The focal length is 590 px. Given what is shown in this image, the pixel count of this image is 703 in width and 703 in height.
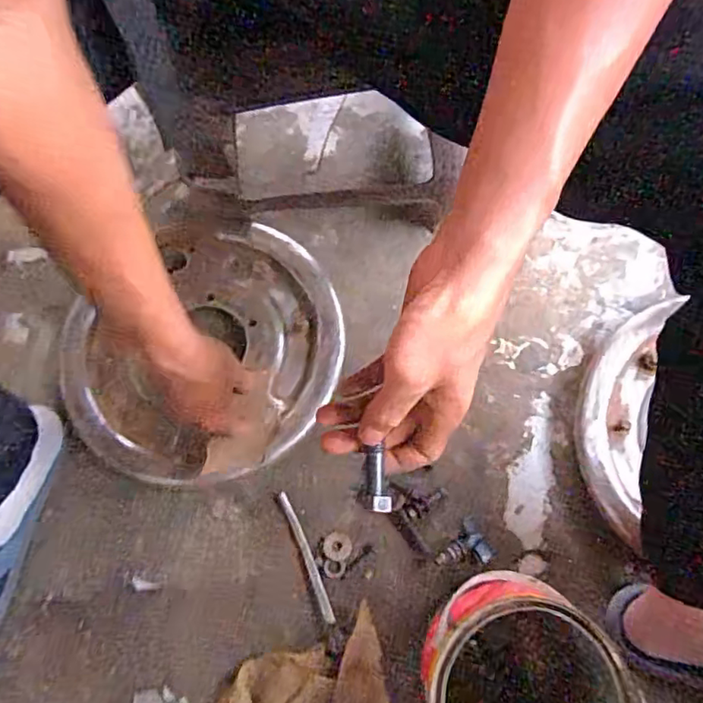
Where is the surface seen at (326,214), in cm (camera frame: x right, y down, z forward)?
(-2.9, -16.2, 71.4)

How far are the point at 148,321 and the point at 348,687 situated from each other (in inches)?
15.23

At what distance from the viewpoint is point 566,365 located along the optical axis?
0.642 meters

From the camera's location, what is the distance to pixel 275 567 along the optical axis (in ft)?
1.967

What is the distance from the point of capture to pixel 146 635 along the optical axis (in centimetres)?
59.8

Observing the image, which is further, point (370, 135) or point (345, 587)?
point (370, 135)

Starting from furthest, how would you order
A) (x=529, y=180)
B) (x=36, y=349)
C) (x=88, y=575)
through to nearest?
(x=36, y=349) → (x=88, y=575) → (x=529, y=180)

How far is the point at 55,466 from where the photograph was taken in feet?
2.039

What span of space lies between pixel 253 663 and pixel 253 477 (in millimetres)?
182

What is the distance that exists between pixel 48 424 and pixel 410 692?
43.6 cm

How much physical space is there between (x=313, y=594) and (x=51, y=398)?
1.145ft

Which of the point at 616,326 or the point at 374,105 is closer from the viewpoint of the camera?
the point at 616,326

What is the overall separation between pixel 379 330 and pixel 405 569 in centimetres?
27.6

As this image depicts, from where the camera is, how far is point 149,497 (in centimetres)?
63.0

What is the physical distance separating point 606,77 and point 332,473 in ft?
1.482

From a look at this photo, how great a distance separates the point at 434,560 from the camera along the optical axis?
585mm

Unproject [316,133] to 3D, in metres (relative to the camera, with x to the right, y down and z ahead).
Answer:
(-0.041, -0.268, 0.752)

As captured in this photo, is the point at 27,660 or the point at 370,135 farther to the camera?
the point at 370,135

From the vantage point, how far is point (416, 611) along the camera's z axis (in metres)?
0.566

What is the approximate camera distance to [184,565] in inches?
24.22

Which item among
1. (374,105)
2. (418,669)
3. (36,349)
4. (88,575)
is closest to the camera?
(418,669)

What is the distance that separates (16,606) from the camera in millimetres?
590

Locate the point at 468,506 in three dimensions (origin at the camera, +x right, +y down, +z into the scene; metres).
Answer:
(0.124, 0.165, 0.607)
